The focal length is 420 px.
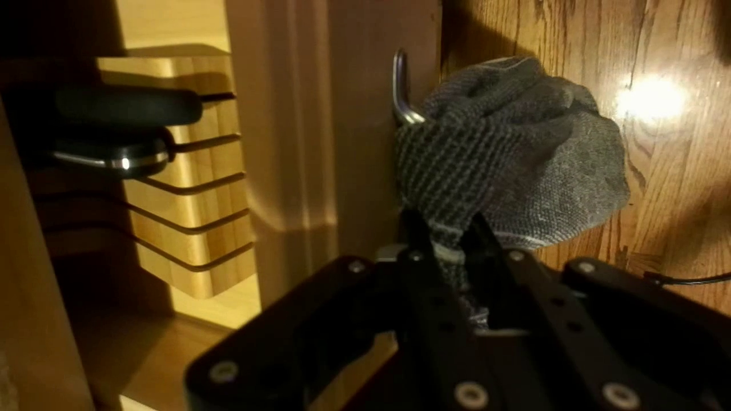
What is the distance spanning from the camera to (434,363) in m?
0.076

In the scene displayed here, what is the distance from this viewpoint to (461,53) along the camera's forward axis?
91.1 centimetres

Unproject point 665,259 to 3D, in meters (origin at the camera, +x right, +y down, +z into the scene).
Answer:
(0.622, 0.110, 0.878)

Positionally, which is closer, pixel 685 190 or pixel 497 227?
pixel 497 227

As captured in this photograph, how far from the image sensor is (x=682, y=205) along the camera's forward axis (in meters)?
0.837

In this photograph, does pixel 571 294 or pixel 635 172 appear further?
pixel 635 172

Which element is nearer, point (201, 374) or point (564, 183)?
point (201, 374)

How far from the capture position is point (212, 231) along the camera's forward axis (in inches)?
8.65

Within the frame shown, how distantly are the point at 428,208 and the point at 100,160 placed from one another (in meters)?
0.150

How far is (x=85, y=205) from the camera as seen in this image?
0.245 m

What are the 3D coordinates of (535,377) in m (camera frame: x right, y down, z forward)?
(0.033, 0.034, 0.084)

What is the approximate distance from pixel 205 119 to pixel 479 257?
0.145 m

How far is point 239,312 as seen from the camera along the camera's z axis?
0.280m

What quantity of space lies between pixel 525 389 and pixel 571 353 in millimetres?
11

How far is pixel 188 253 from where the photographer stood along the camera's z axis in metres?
0.220

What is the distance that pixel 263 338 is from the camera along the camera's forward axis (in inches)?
3.59

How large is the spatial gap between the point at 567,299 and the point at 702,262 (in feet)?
3.240
